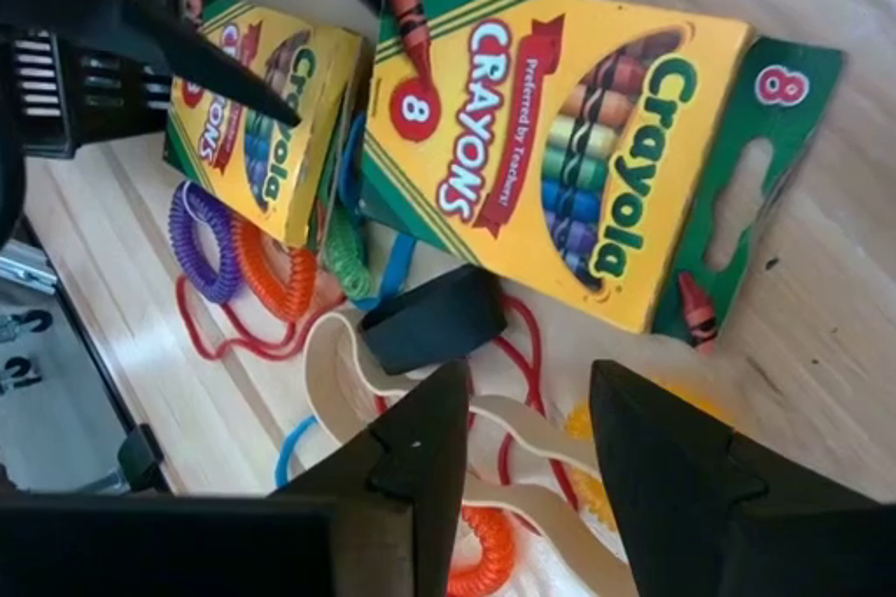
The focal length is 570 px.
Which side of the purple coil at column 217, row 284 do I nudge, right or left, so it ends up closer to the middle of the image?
left

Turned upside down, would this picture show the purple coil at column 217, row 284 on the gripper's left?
no

